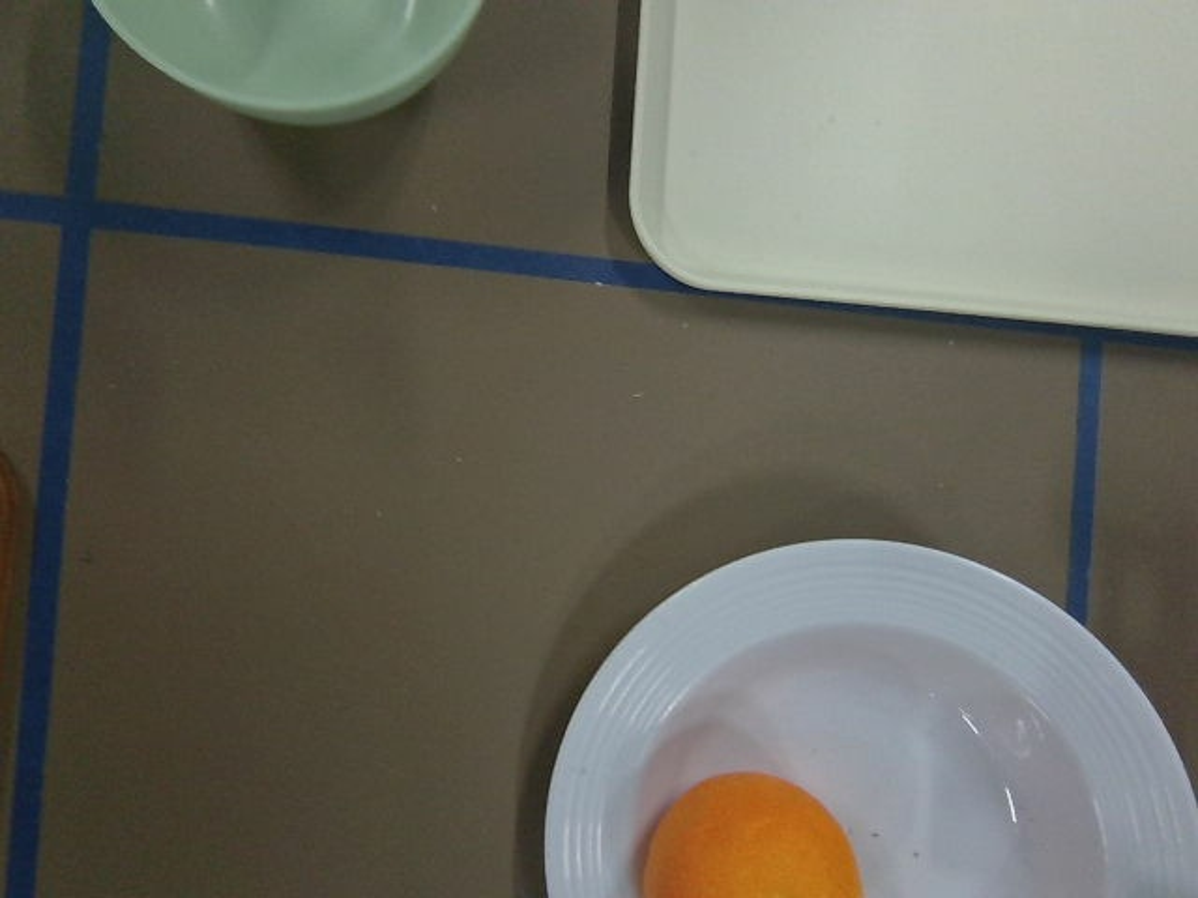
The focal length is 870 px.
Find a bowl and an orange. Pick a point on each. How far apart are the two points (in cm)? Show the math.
Bowl: pixel (276, 60), depth ≈ 31.7 cm
Orange: pixel (745, 833), depth ≈ 30.5 cm
Offset across the image ≈ 32.5 cm
Depth offset = 31.7 − 30.5 = 1.2 cm
Distance = √(offset across the image² + depth offset²) = √(32.5² + 1.2²) = 32.5 cm
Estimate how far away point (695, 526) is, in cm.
34.4
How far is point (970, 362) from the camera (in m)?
0.359
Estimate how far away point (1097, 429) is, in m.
0.366
